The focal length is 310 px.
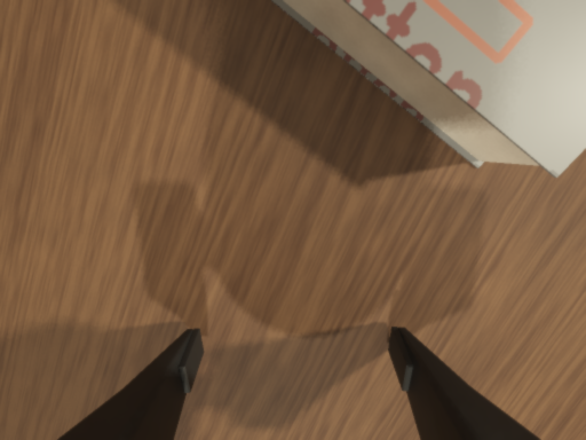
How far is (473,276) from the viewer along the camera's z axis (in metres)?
0.118

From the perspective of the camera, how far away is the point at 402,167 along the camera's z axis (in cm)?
11.0

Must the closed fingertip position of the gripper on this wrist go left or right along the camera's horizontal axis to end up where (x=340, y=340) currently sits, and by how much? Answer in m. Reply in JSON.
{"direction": "right", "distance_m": 0.019}

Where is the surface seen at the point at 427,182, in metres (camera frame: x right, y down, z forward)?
(0.049, -0.013, 0.111)

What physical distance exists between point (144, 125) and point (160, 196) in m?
0.026

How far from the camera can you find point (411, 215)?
11.4 cm

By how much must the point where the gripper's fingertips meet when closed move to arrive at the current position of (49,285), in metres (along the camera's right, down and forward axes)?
(-0.102, -0.020, 0.005)

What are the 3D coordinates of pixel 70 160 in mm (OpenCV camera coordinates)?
(-83, -22, 114)

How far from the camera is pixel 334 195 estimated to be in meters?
0.113

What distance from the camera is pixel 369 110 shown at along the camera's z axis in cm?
10.6

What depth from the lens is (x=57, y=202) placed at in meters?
0.118

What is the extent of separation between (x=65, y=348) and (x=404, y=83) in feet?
0.557

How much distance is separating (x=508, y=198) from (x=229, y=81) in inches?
4.24

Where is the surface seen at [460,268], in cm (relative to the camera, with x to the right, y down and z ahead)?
(6.4, 1.9, 11.7)

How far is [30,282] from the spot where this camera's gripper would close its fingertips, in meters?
0.112

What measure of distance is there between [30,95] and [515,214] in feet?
0.593

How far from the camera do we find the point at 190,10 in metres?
0.101

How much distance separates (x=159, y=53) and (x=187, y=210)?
0.180 ft

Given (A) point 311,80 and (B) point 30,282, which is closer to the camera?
(A) point 311,80

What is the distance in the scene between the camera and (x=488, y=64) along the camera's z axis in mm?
69

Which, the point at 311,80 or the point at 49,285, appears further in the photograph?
the point at 49,285

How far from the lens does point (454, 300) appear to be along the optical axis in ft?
0.395

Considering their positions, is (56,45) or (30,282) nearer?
(56,45)
